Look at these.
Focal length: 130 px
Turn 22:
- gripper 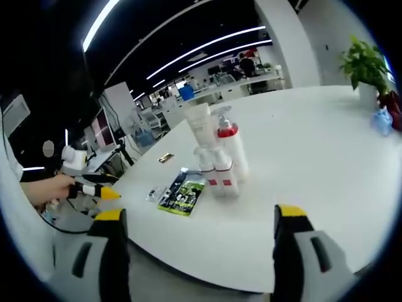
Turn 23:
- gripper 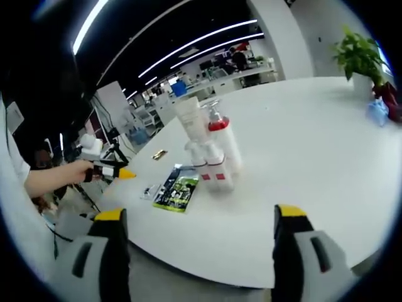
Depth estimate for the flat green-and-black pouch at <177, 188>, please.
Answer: The photo places the flat green-and-black pouch at <177, 188> at a depth of 0.3 m.
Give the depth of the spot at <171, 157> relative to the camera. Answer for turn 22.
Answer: In camera coordinates, the spot at <171, 157> has a depth of 0.6 m.
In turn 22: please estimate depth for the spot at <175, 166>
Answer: The camera sees the spot at <175, 166> at a depth of 0.5 m.
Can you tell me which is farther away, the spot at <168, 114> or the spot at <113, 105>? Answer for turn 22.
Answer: Seen from the camera, of the spot at <168, 114> and the spot at <113, 105> the further one is the spot at <113, 105>.
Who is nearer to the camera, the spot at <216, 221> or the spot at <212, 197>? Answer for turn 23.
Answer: Between the spot at <216, 221> and the spot at <212, 197>, the lens is nearest to the spot at <216, 221>.
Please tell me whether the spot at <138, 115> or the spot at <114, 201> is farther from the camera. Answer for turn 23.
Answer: Comparing the spot at <138, 115> with the spot at <114, 201>, the object at greater depth is the spot at <138, 115>.
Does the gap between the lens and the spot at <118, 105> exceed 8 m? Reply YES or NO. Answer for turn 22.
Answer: NO
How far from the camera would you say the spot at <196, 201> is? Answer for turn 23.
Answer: The scene depth at the spot at <196, 201> is 0.3 m.
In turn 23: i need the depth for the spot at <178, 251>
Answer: In camera coordinates, the spot at <178, 251> has a depth of 0.2 m.
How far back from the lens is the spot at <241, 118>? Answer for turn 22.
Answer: The range from the camera to the spot at <241, 118> is 0.6 m.
